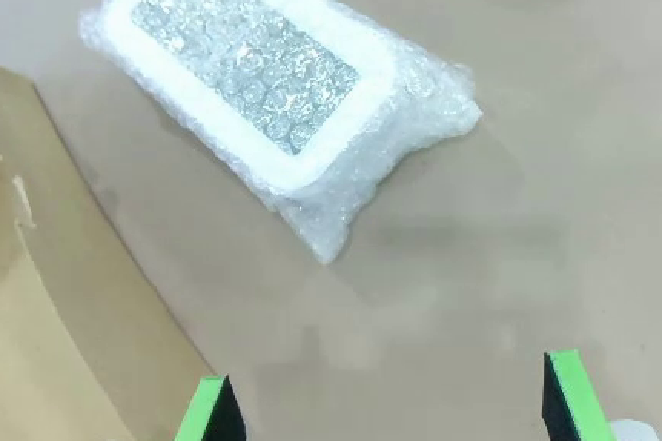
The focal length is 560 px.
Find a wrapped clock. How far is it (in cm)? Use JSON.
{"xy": [248, 76], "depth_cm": 21.1}
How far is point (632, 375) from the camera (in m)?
0.228
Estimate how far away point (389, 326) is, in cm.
24.9
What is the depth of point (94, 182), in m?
0.283
